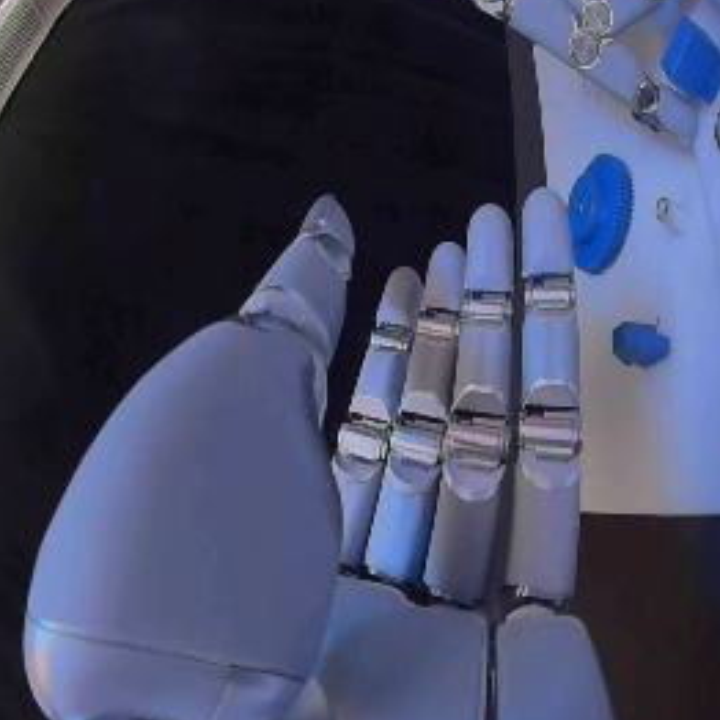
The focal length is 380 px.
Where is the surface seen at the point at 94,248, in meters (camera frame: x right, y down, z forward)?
(-0.544, -0.190, 0.628)

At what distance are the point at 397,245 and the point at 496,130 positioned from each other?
0.30 meters

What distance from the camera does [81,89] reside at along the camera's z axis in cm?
72.7

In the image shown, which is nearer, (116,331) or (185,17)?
(116,331)

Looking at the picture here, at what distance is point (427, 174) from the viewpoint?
653 mm

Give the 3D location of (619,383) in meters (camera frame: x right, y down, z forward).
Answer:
(0.168, 0.012, 0.211)

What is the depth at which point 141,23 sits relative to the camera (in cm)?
76.5

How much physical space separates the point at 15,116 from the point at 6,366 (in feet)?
2.35

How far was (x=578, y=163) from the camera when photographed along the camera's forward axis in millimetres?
264

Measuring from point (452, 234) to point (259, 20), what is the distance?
0.63 m

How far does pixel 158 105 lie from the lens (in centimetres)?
69.5

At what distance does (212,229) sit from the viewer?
63.1cm

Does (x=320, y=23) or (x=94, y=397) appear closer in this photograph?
(x=94, y=397)

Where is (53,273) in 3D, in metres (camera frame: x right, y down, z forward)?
(-0.660, -0.155, 0.619)

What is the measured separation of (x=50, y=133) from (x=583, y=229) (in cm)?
116.6

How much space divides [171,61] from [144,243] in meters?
0.42

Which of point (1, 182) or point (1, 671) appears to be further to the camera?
point (1, 182)

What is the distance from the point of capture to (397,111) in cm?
68.0

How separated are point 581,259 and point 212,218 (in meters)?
0.60

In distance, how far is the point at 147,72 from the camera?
2.365 feet

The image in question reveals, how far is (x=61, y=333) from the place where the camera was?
593mm
